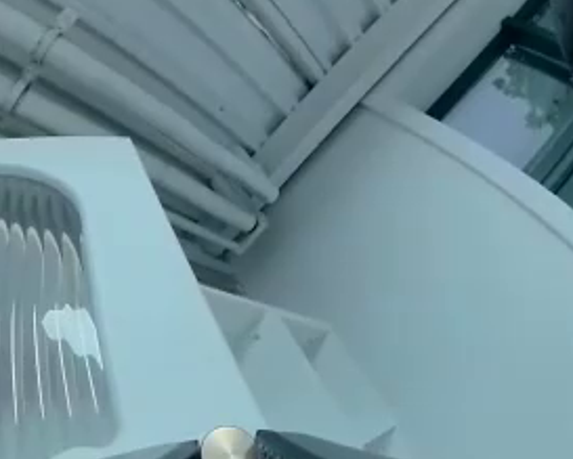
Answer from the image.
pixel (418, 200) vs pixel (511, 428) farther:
pixel (418, 200)
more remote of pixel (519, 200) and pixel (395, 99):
pixel (395, 99)
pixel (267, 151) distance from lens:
1.60m
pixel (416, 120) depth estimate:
1.36m
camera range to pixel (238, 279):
1.55m
